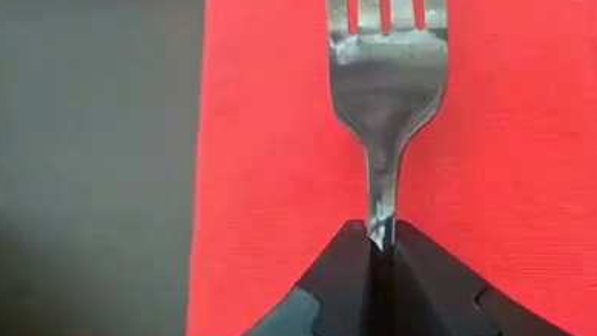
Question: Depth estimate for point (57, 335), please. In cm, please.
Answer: 14.3 centimetres

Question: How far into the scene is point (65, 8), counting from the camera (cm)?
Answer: 15.7 centimetres

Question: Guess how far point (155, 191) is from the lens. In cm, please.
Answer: 14.1 centimetres

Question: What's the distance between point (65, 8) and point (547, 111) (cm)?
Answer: 14.1 centimetres

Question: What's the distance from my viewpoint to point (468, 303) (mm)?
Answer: 65 millimetres

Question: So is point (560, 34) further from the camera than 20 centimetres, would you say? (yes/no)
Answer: No

